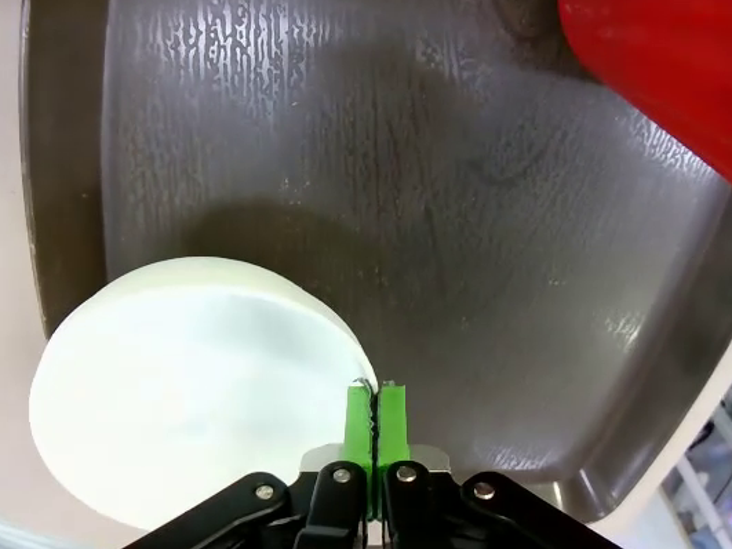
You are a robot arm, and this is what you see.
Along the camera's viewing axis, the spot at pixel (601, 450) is 0.250 m out.
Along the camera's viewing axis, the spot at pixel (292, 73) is 0.147 m out.
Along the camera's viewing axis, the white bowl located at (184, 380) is 0.150 m out.
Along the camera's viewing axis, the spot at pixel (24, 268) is 0.177 m out.
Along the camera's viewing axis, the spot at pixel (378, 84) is 0.151 m out.
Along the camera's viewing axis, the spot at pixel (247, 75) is 0.146 m out.
